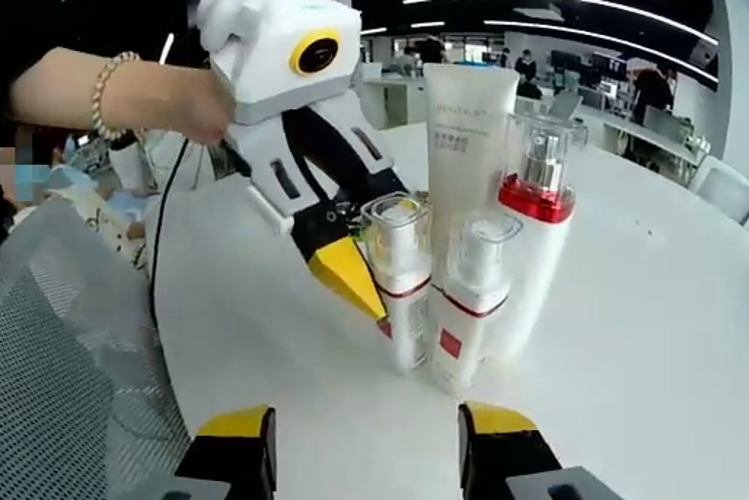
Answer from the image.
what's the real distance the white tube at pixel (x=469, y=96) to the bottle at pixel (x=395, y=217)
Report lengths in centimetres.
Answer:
8 cm
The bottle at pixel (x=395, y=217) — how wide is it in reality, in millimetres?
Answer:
26 mm
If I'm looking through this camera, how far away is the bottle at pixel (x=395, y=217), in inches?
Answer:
5 in
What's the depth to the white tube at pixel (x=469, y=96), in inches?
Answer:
6 in
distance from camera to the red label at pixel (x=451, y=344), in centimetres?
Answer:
16 cm
